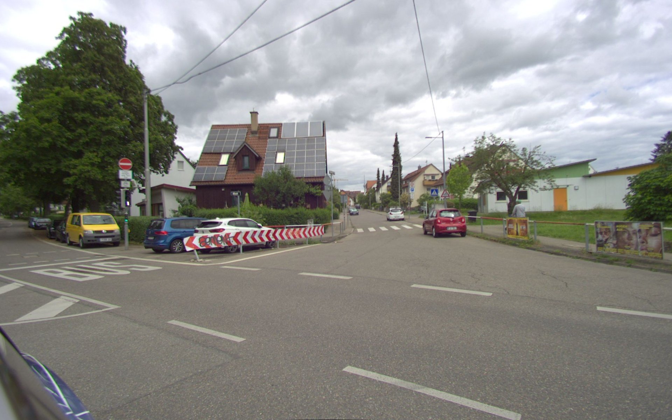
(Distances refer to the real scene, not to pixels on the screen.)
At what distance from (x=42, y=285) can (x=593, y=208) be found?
3795 centimetres

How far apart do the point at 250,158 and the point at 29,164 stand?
17.4m

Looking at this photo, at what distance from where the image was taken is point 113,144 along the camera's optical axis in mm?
28338

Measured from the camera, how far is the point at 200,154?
28393mm

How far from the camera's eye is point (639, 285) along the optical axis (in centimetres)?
673

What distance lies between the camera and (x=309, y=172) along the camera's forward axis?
26727 millimetres

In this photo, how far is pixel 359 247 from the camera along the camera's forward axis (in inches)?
605

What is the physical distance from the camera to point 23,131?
24.7 metres

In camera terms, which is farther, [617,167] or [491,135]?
[617,167]

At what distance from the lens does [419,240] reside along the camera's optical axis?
55.7ft

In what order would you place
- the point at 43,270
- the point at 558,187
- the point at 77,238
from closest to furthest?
the point at 43,270 → the point at 77,238 → the point at 558,187

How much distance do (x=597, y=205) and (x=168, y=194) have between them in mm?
39549

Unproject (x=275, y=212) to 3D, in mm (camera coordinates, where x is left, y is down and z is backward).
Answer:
(3598, 258, -22818)

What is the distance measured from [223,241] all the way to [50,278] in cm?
528

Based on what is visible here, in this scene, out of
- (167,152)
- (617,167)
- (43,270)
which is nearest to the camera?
(43,270)

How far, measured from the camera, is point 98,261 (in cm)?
1385

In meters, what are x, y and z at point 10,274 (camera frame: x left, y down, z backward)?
(9.85, 1.98, -10.75)

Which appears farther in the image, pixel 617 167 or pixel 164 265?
pixel 617 167

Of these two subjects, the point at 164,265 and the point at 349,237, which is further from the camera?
the point at 349,237

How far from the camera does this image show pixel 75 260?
1410 centimetres

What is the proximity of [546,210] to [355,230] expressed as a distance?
19352 mm

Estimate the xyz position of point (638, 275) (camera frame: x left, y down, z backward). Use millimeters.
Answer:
(-6744, 1426, -7663)

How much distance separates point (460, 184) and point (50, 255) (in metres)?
43.8
